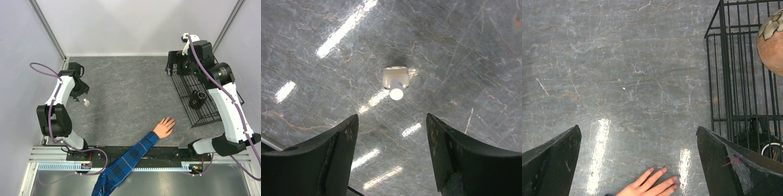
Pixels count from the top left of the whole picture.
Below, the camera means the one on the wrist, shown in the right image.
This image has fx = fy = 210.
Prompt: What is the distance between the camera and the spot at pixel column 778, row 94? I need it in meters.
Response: 0.50m

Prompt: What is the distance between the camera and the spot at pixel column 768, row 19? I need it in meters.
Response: 0.36m

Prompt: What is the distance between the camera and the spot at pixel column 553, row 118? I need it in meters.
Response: 0.54m

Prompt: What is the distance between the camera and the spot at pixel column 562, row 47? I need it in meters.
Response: 0.57m

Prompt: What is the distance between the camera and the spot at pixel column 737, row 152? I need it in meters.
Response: 0.10m

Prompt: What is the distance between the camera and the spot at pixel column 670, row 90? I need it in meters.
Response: 0.53m

